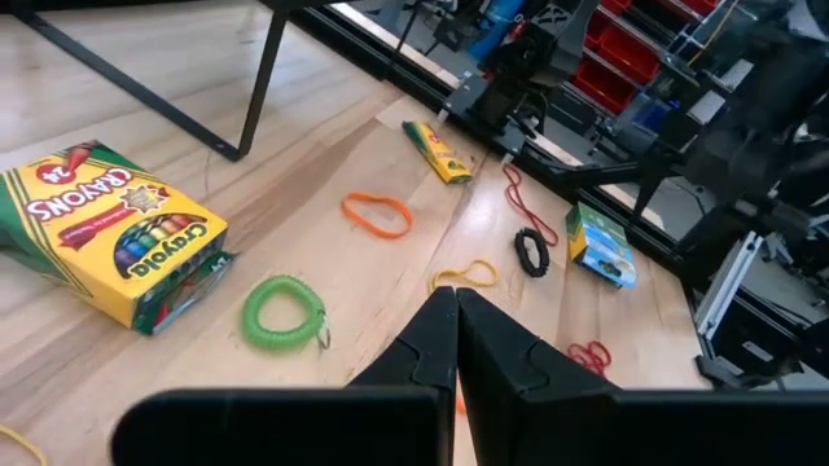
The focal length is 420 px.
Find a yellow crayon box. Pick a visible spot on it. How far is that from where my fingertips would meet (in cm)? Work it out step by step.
Where the fingertips would meet: at (456, 310), depth ≈ 11.0 cm
Yellow crayon box: at (101, 227), depth ≈ 21.6 cm
Forward = object depth − fingertip depth = 21.6 − 11.0 = 10.6 cm
Right of the fingertips ≈ -17.4 cm
Down from the fingertips ≈ -2.4 cm
Straight-line distance = √(forward² + right² + down²) = √(10.6² + (-17.4)² + (-2.4)²) = 20.5 cm
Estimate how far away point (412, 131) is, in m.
0.498
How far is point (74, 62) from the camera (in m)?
0.327
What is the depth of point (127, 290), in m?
0.201
